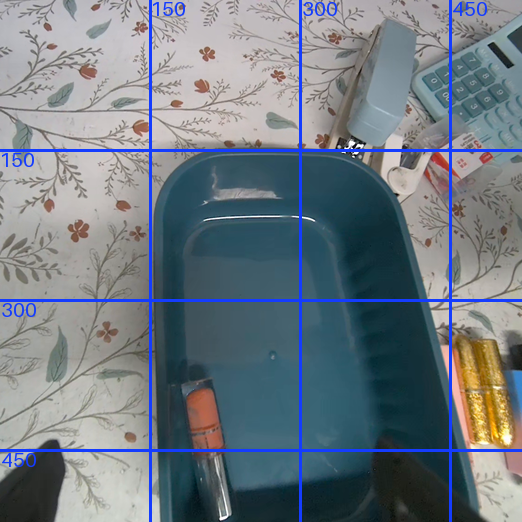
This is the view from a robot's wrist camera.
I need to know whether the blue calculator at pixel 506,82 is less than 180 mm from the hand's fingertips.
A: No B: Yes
A
